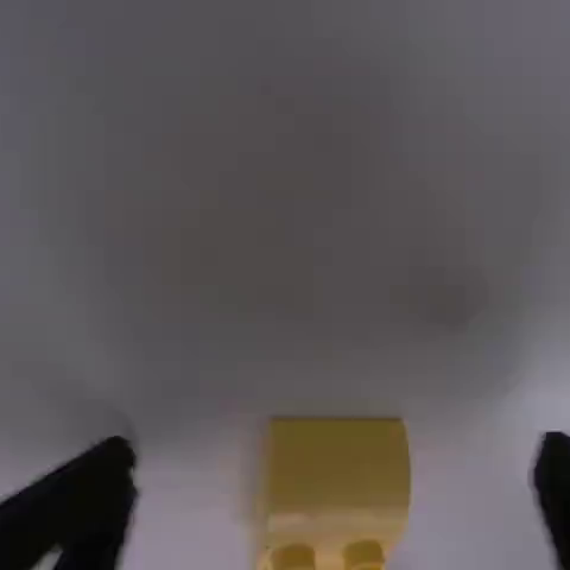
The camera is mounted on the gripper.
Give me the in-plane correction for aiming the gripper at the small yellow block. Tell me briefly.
0.0 in left and 0.3 in down, then it's aligned.
